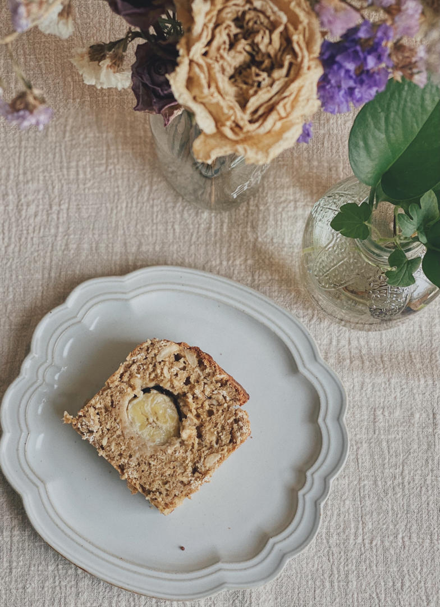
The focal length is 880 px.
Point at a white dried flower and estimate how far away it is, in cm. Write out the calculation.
Location: (101, 71)
Opposite edges: (71, 58), (130, 84)
Size in the image = √((130 - 71)² + (84 - 58)²) = 64 px
Real size ≈ 3.2 cm
Depth = focal length × real size / size in the image = 880 × 3.2 / 64 = 44.0 cm
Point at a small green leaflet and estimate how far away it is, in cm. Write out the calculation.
Location: (353, 220)
Opposite edges: (334, 229), (371, 211)
Size in the image = √((371 - 334)² + (229 - 211)²) = 41 px
Real size ≈ 2.3 cm
Depth = focal length × real size / size in the image = 880 × 2.3 / 41 = 49.4 cm
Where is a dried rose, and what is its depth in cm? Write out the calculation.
Location: (154, 77)
Opposite edges: (155, 44), (165, 123)
Size in the image = √((165 - 155)² + (123 - 44)²) = 80 px
Real size ≈ 4.0 cm
Depth = focal length × real size / size in the image = 880 × 4.0 / 80 = 44.0 cm
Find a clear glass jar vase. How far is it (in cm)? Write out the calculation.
Location: (200, 175)
Opposite edges: (150, 125), (245, 199)
Size in the image = √((245 - 150)² + (199 - 125)²) = 120 px
Real size ≈ 7.7 cm
Depth = focal length × real size / size in the image = 880 × 7.7 / 120 = 56.5 cm
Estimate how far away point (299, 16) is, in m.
0.363
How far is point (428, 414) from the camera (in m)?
0.585
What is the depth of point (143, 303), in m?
0.574
